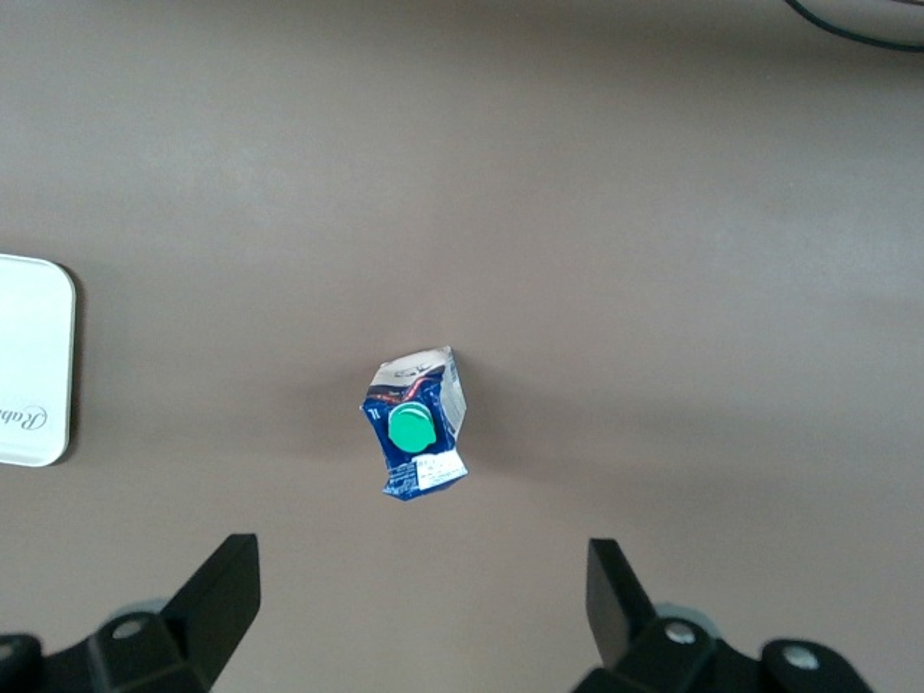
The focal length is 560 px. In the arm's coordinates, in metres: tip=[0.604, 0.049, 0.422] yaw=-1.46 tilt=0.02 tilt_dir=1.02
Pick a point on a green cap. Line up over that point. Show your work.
Green cap: at (412, 432)
Spot straight below the gripper: (456, 370)
Offset right in the image ≈ -0.028 m
Offset up in the image ≈ -0.022 m
Image right, in the arm's axes = (cos(yaw), sin(yaw)) = (cos(-1.46), sin(-1.46)) = (0.111, -0.994)
Image up, in the arm's axes = (-sin(yaw), cos(yaw)) = (0.994, 0.111)
Move = offset right × image right + offset up × image up = -0.028 × (0.111, -0.994) + (-0.022) × (0.994, 0.111) = (-0.025, 0.025) m
New position = tip + move = (0.604, 0.049) + (-0.025, 0.025) = (0.579, 0.074) m
Length of the move = √((-0.025)² + 0.025²) = 0.035 m
Lined up already (within 0.02 m)? 0.035 ≥ 0.02, so no
